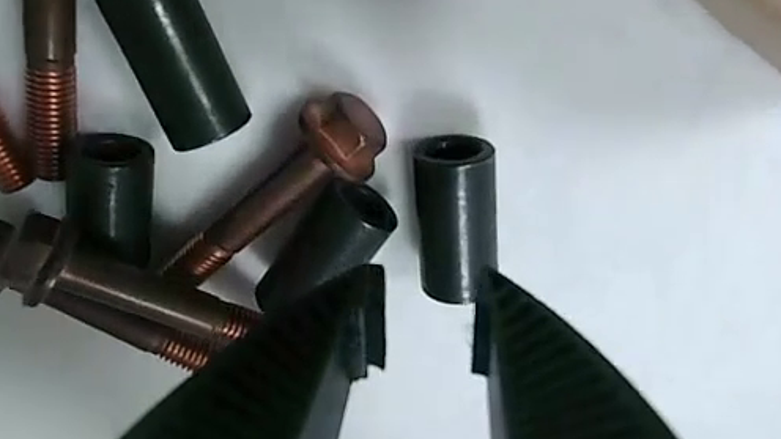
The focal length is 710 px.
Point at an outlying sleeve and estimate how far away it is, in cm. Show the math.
Pixel: (455, 217)
Edge pixels: (454, 136), (454, 304)
Apparent span = 304 − 136 = 168 px
Physical span ≈ 3.7 cm
Depth = focal length × physical span ÷ apparent span = 710 × 3.7 ÷ 168 = 15.6 cm
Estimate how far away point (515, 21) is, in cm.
13.8
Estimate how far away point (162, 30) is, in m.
0.128
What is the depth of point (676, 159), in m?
0.150
